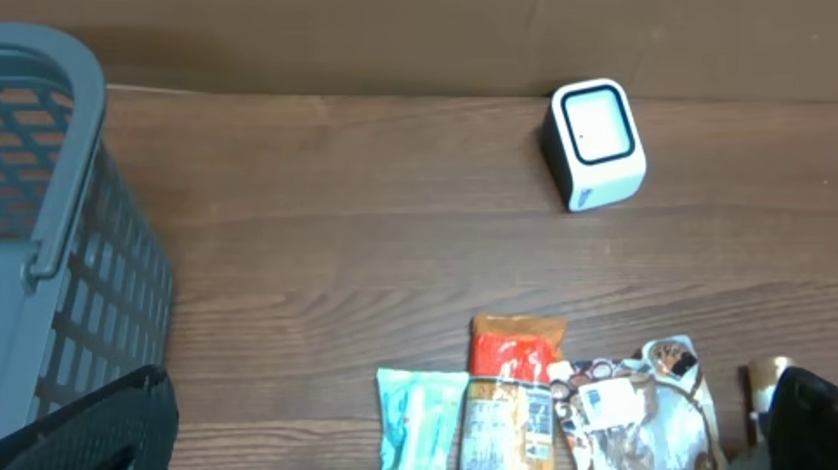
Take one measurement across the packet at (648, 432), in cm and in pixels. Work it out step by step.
Real size ≈ 13.9 cm
Edge pixels: (573, 450), (714, 418)
Size in pixels = √((714 − 573)² + (450 − 418)²) = 145 px
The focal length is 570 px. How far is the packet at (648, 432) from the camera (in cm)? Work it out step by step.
Distance from the camera = focal length × real size / size in pixels = 570 × 13.9 / 145 = 54.6 cm
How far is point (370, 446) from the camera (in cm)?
51.2
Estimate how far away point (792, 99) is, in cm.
76.7
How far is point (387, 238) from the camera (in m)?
0.612
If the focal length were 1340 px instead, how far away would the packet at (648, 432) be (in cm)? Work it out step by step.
Distance from the camera = focal length × real size / size in pixels = 1340 × 13.9 / 145 = 128.5 cm
